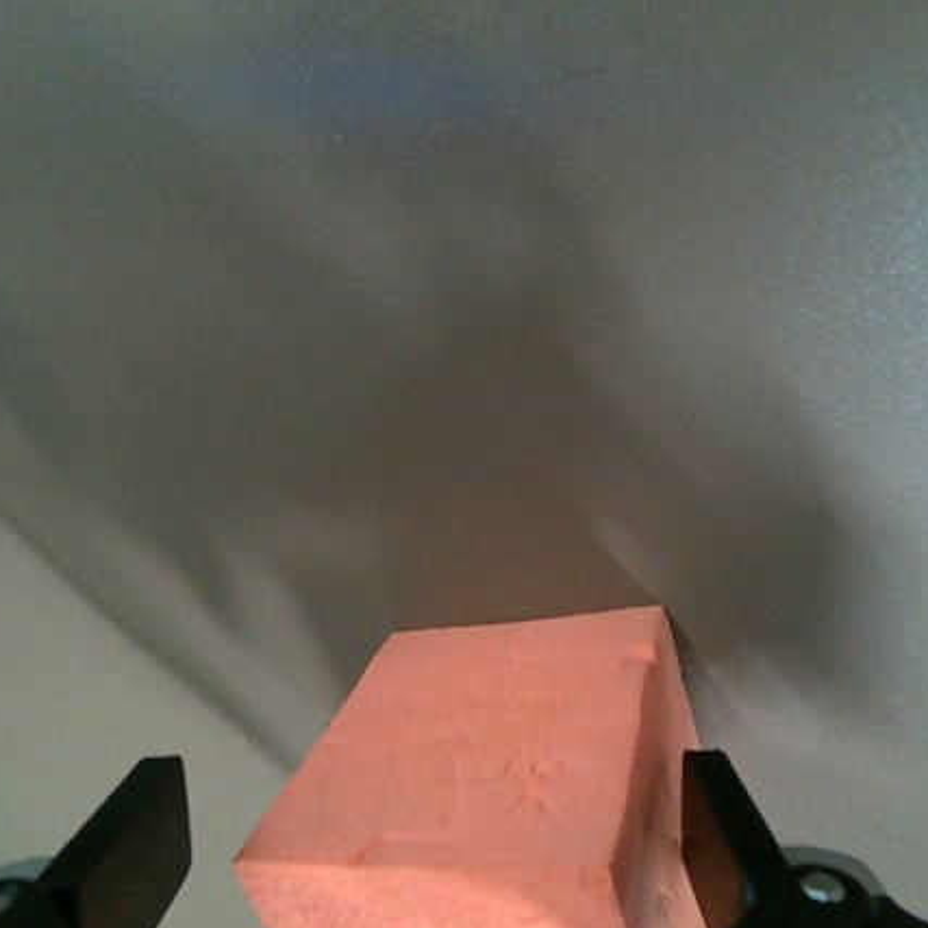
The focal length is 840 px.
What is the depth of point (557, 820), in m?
0.12
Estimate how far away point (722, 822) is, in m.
0.13
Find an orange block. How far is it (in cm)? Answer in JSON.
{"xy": [474, 829], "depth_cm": 11.8}
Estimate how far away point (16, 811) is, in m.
0.24
